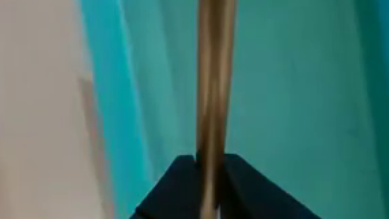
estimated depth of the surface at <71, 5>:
20.9 cm
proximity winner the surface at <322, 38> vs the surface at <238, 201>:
The surface at <238, 201>
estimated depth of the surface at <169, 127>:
21.3 cm
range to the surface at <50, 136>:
21.2 cm
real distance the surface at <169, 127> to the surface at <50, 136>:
5.8 cm
